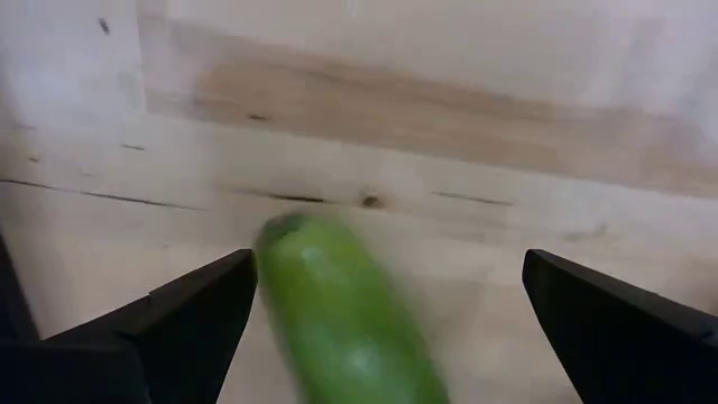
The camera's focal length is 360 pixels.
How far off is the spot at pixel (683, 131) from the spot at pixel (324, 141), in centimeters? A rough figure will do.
10
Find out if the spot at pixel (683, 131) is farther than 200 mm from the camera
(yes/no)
No.
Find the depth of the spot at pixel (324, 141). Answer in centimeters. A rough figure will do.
10
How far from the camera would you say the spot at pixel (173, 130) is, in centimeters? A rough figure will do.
10
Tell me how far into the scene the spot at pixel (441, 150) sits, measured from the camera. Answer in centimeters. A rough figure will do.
10
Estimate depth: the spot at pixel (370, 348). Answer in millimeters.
111
